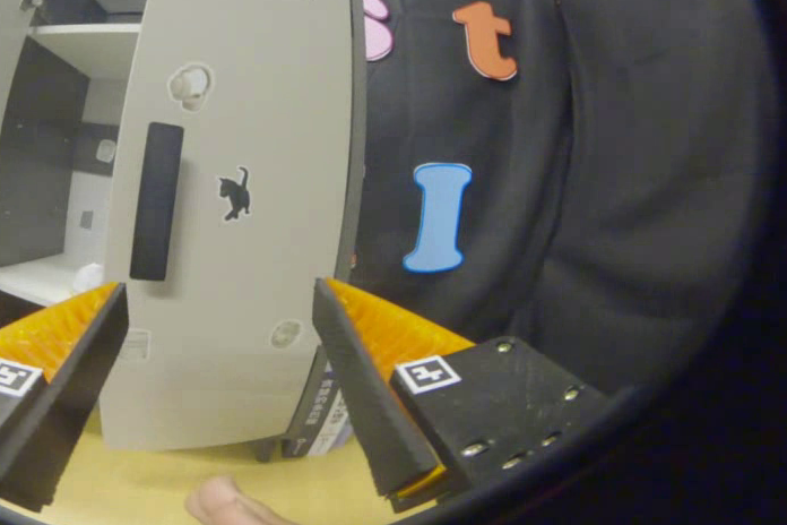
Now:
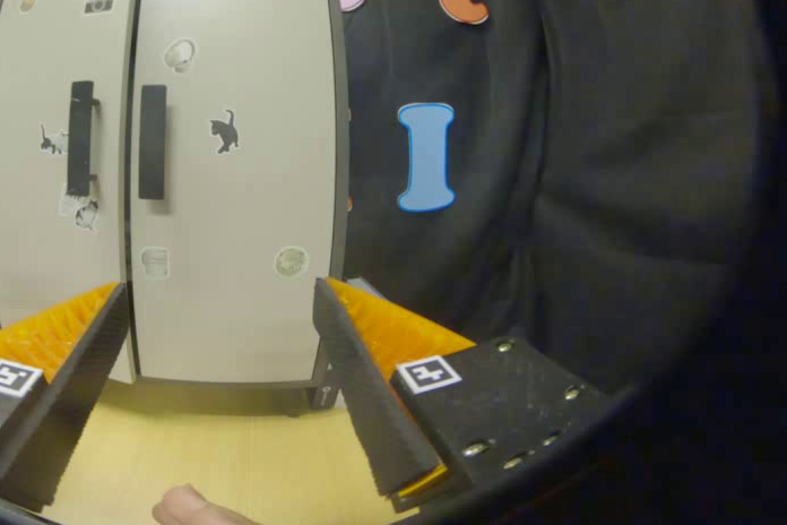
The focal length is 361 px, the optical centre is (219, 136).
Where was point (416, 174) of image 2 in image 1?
[426, 235]
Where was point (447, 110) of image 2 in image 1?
[464, 171]
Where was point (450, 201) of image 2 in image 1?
[457, 264]
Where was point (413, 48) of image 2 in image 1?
[436, 104]
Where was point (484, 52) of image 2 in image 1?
[509, 111]
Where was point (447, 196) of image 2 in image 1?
[454, 258]
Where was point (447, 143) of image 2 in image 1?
[461, 205]
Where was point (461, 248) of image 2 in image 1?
[462, 312]
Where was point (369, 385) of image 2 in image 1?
on the gripper
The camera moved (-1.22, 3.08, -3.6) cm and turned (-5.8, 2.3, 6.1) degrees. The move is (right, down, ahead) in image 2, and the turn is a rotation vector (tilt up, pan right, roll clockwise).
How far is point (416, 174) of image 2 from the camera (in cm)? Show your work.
Same point in image 1: (426, 235)
Lens distortion: too large to triangulate
Depth by eye ≈ 84.6 cm
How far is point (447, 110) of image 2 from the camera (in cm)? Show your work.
Same point in image 1: (464, 171)
Lens distortion: too large to triangulate
Depth by eye ≈ 82.6 cm
